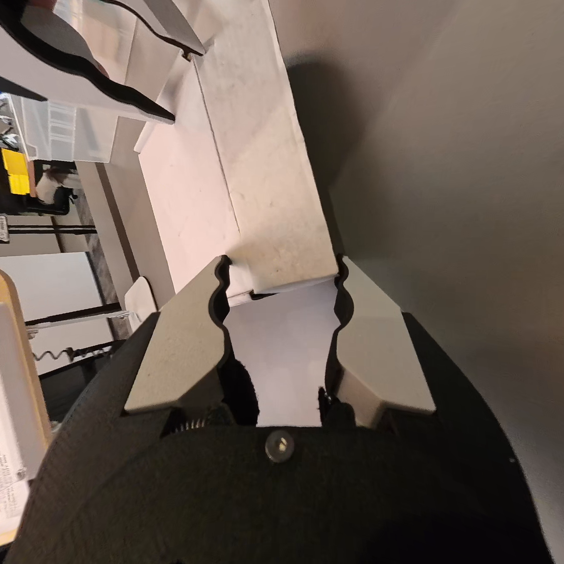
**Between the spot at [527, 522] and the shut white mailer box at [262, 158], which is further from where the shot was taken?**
Looks like the shut white mailer box at [262, 158].

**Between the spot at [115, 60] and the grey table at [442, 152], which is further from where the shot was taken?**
Looks like the spot at [115, 60].

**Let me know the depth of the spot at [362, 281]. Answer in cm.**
Its depth is about 10.7 cm.

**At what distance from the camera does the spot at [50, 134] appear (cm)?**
The spot at [50, 134] sits about 33.0 cm away.

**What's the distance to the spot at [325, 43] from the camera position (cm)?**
The depth is 13.7 cm.

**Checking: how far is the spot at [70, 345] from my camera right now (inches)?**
Maybe 135.8 in.

